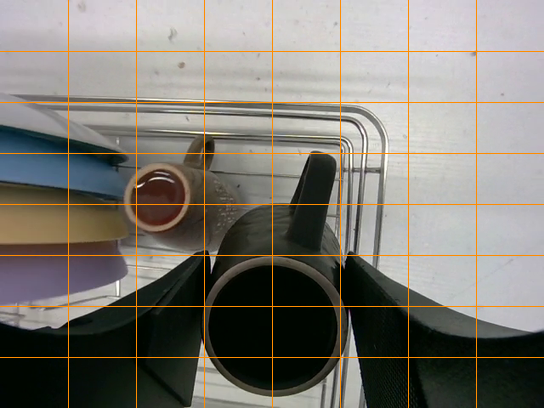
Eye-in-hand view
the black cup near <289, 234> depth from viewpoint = 128 millimetres
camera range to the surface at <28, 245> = 175 millimetres
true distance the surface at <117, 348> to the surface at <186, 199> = 133 millimetres
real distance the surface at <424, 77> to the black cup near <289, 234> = 220 millimetres
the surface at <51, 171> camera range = 170 millimetres
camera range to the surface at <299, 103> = 287 millimetres
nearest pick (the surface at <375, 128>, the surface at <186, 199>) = The surface at <186, 199>
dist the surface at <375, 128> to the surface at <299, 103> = 68 millimetres
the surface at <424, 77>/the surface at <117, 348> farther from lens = The surface at <424, 77>
